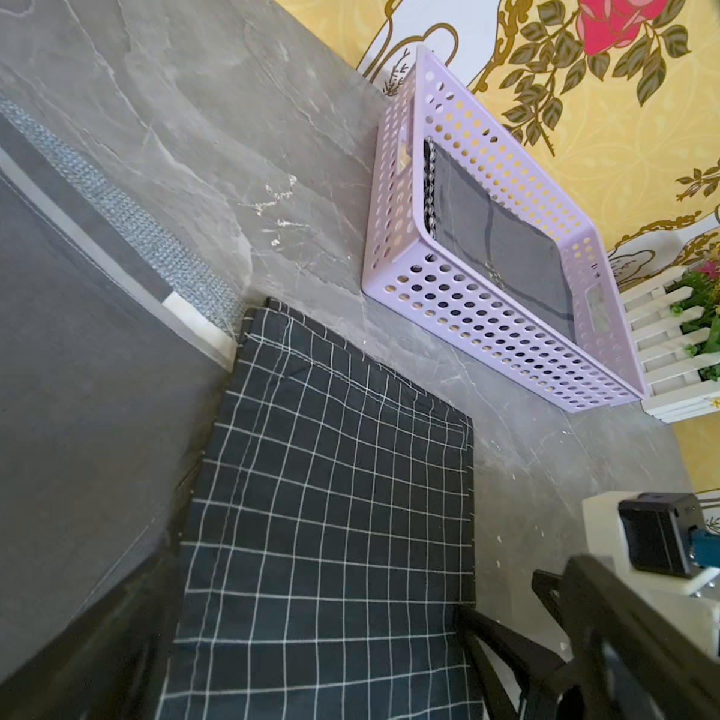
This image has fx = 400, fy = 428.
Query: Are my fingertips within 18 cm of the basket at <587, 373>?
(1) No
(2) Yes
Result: 1
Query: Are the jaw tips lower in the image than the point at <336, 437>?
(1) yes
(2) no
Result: 1
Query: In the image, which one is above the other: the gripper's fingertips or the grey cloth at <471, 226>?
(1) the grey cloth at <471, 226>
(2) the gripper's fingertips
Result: 1
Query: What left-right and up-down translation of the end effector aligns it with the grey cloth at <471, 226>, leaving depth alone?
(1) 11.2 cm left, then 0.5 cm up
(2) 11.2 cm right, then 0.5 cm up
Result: 2
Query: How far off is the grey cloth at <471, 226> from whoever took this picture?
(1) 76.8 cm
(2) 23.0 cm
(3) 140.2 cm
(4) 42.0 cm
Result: 4
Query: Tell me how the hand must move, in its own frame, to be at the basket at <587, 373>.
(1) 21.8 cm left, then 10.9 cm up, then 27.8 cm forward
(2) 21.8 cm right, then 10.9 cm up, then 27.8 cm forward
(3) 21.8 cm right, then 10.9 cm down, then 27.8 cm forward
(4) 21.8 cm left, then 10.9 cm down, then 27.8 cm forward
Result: 3
